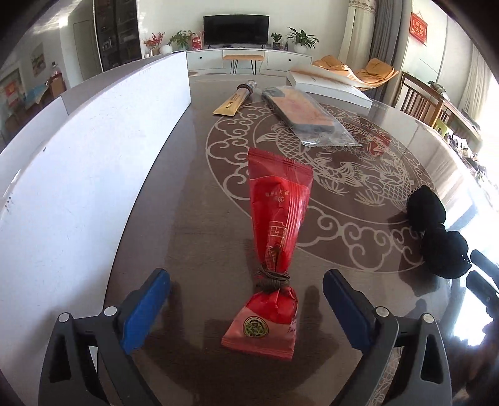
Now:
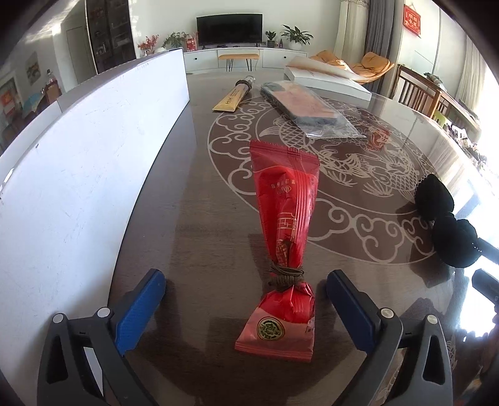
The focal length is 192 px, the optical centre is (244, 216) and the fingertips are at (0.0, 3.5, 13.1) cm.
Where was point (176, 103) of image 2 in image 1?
[178, 106]
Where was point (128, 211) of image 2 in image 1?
[127, 211]
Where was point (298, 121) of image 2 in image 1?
[295, 128]
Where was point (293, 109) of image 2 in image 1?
[291, 116]
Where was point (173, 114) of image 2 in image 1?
[174, 117]
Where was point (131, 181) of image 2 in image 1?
[131, 182]
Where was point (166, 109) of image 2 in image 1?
[167, 113]
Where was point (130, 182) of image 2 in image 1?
[130, 183]
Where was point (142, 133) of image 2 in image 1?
[143, 136]
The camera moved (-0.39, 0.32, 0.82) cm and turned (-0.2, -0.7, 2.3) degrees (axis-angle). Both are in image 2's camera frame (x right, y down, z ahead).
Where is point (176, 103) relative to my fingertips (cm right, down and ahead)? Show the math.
Same point in image 1: (178, 106)
Lens distortion: too large to triangulate
Depth ≈ 22.8 cm
Right of the camera ≈ -9.6 cm
Down from the camera ≈ -16.2 cm
Offset = (right, down, depth) - fingertips = (-9.6, -16.2, 22.8) - (0.0, 3.5, 13.1) = (-9.6, -19.7, 9.7) cm
Is that point where the fingertips would close? no
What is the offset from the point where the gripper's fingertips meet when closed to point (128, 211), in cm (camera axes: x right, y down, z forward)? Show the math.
Same point in image 1: (127, 211)
Lens distortion: too large to triangulate
Depth ≈ 13.9 cm
Right of the camera ≈ -9.6 cm
Down from the camera ≈ -0.4 cm
Offset = (right, down, depth) - fingertips = (-9.6, -0.4, 13.9) - (0.0, 3.5, 13.1) = (-9.6, -3.9, 0.8) cm
Is that point where the fingertips would close? no
